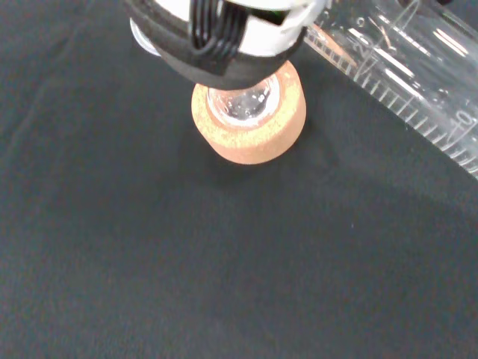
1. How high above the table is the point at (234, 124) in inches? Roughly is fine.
Measured up from the table, the point at (234, 124) is at 1 inch.
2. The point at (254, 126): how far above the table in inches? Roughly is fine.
Measured up from the table, the point at (254, 126) is at 1 inch.
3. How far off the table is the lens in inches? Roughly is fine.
The lens's height over the table is 12 inches.
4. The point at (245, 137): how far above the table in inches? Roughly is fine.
Measured up from the table, the point at (245, 137) is at 1 inch.
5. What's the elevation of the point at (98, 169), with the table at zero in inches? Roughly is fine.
The point at (98, 169) is 0 inches above the table.
